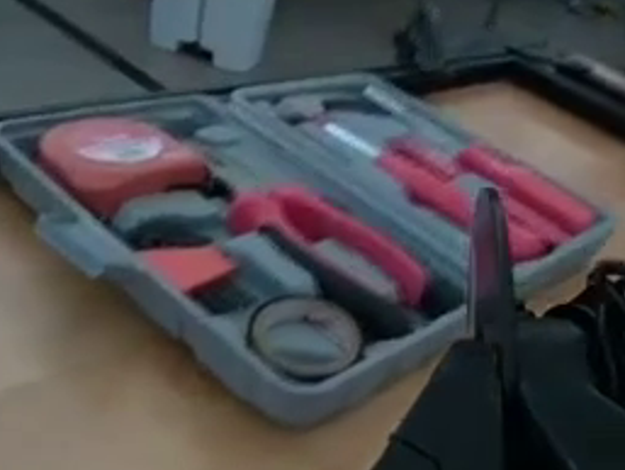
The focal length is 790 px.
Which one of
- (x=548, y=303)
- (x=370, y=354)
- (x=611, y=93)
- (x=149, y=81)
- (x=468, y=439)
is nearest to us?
(x=468, y=439)

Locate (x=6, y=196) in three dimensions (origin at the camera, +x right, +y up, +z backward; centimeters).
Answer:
(-12.9, 1.7, -36.1)

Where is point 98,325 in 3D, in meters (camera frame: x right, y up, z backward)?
(-0.077, -0.033, -0.303)

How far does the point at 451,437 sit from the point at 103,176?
28.7 centimetres

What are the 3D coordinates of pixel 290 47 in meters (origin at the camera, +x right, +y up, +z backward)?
(-0.069, 0.678, -2.907)

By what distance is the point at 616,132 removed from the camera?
0.61 meters

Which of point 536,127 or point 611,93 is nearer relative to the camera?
point 536,127

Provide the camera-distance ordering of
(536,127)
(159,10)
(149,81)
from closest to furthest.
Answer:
(536,127), (149,81), (159,10)

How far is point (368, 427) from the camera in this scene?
0.929 feet

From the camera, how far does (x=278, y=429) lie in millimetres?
275

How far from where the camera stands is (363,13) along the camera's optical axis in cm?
348.7

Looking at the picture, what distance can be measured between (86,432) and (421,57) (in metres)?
0.41

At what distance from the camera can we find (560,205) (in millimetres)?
417

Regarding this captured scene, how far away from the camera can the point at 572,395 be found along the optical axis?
0.08 meters

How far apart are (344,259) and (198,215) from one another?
0.213 feet

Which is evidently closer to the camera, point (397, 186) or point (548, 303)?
point (548, 303)

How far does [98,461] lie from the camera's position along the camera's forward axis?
25.2 centimetres

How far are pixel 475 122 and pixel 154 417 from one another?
36.3 cm

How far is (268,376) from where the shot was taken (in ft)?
0.85

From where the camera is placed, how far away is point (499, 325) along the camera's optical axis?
0.11 m

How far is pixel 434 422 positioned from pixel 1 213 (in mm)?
307

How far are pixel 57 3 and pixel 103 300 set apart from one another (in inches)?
105.68

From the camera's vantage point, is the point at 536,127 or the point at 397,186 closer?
the point at 397,186
